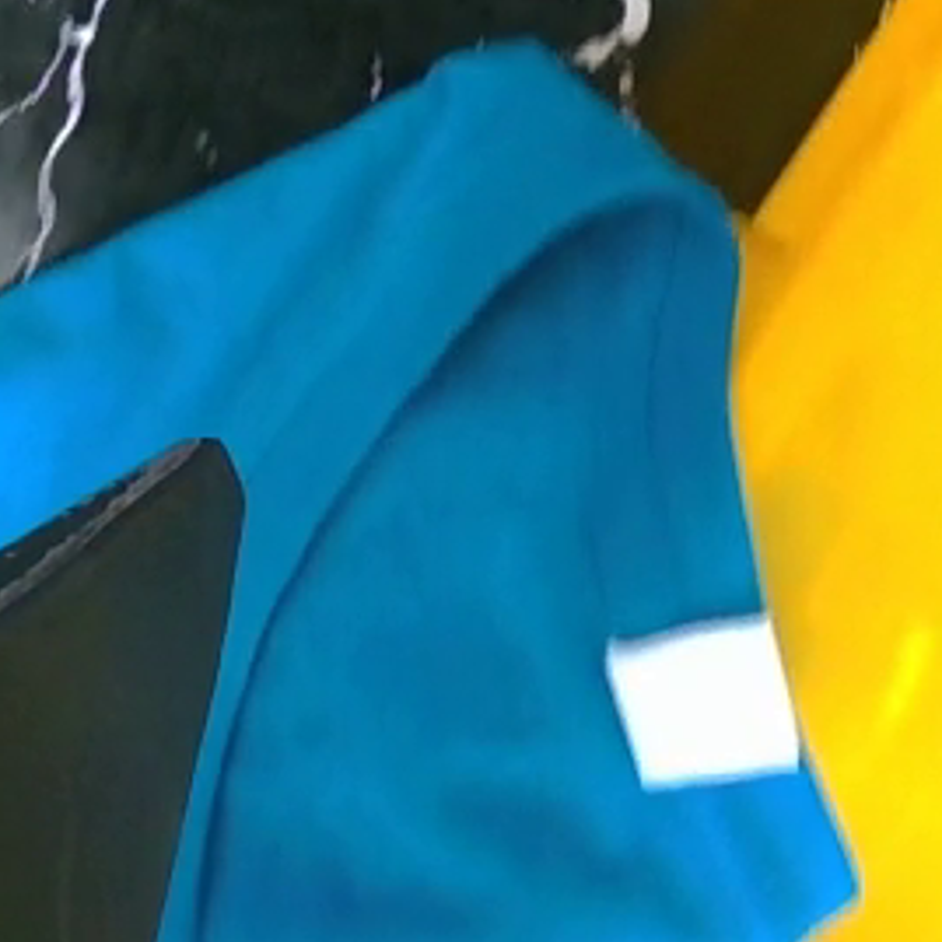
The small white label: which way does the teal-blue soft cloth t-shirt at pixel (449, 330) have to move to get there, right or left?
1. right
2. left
1. right
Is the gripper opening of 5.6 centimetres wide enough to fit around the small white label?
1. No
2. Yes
2. Yes
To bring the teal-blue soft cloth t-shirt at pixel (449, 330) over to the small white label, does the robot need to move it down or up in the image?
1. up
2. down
2. down
